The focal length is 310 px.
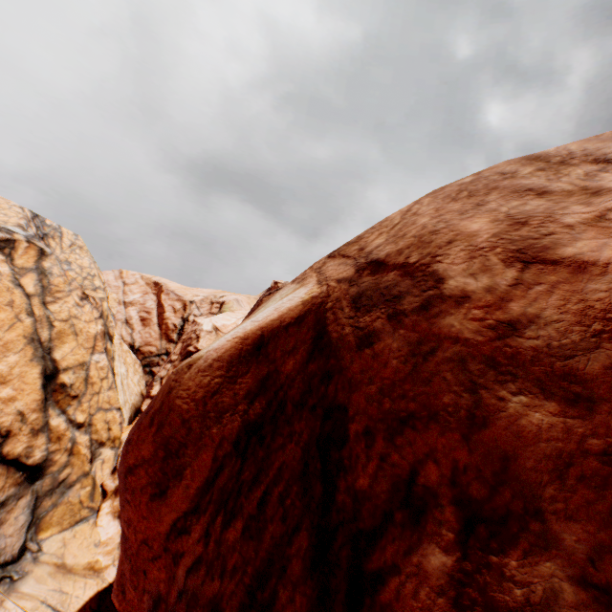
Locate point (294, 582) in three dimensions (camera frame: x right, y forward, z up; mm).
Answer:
(-86, 2189, -1981)

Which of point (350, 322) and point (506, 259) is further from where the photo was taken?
point (350, 322)

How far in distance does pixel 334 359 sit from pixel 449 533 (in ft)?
4.27

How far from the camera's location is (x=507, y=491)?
5.30 ft

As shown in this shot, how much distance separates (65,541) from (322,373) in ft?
78.7

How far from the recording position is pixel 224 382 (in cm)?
311

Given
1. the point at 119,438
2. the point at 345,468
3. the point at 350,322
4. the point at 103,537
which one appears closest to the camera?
the point at 345,468

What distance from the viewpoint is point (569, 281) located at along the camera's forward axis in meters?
1.78

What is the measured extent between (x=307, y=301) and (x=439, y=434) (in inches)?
64.5

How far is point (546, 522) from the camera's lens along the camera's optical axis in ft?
4.98

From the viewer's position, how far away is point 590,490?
147cm

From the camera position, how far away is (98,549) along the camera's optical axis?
18.0m

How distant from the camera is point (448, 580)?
5.31 feet

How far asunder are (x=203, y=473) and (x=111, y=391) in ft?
76.6

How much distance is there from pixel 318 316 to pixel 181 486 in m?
2.28

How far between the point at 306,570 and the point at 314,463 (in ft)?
2.23

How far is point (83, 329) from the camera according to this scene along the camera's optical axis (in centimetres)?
2058

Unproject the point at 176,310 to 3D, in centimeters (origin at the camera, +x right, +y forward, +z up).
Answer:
(-1575, 3719, -52)

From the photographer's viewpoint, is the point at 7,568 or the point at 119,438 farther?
the point at 119,438

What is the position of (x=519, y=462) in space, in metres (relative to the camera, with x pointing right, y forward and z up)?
(1.12, 1.61, -0.82)

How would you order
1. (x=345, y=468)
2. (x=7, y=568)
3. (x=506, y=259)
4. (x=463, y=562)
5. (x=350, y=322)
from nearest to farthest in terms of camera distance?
(x=463, y=562), (x=506, y=259), (x=345, y=468), (x=350, y=322), (x=7, y=568)

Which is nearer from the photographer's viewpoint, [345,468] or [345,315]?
[345,468]

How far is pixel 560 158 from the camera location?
11.6 feet
